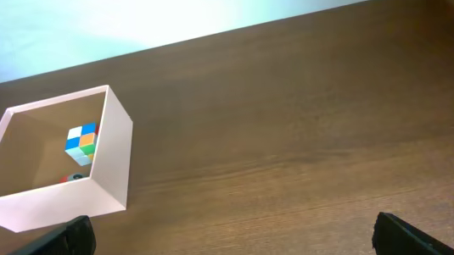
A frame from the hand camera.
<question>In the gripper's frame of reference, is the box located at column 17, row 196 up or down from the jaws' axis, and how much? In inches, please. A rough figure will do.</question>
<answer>down: 6 inches</answer>
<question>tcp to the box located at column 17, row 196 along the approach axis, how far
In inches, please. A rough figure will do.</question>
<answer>8 inches</answer>
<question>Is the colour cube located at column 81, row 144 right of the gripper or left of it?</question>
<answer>left</answer>
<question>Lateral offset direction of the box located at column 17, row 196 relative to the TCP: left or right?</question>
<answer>left</answer>
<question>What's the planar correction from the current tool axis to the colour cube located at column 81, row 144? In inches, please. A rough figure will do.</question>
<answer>left: 10 inches, then down: 6 inches</answer>
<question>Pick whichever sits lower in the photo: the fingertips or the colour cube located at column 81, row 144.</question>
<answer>the fingertips</answer>
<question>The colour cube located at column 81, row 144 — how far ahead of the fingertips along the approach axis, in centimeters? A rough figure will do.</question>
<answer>34 centimeters</answer>
